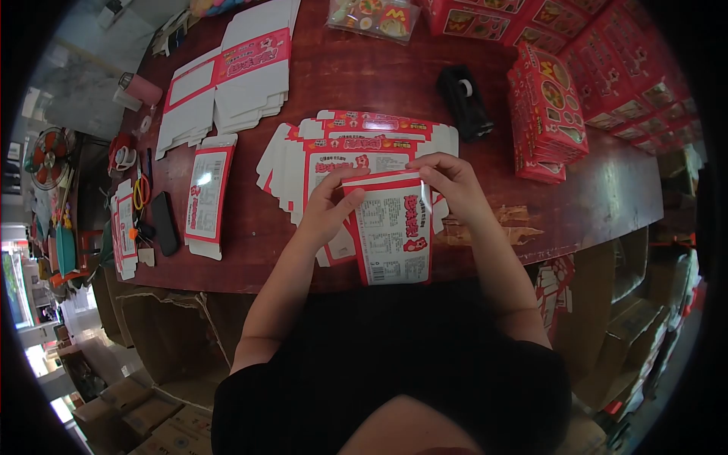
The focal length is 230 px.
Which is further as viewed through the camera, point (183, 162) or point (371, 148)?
point (183, 162)

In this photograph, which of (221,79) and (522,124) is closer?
(522,124)

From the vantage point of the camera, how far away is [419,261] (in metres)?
0.368

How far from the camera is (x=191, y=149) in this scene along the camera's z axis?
463mm

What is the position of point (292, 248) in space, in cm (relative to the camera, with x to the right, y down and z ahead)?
(-9.4, 3.7, 32.2)

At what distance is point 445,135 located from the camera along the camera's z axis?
16.09 inches

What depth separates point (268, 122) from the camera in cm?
44.1

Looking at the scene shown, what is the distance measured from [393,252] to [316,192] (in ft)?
0.483

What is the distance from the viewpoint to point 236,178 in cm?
44.6

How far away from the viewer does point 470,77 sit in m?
0.343

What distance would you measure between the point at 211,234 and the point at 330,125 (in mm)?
328

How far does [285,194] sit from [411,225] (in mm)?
248

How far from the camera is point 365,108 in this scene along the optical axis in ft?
1.400

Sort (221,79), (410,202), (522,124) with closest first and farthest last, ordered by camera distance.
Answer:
(410,202) → (522,124) → (221,79)

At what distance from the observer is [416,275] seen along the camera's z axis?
0.382 meters

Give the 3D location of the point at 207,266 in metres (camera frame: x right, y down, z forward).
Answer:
(-0.333, 0.098, 0.431)

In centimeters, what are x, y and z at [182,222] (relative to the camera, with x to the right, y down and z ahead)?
(-43.8, 0.1, 46.1)

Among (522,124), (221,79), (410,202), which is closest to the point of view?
(410,202)

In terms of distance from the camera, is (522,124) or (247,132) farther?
(247,132)

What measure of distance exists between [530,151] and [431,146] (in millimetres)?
201

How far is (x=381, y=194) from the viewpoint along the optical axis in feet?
1.006

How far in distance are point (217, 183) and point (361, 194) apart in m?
0.325

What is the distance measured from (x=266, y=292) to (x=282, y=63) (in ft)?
1.579
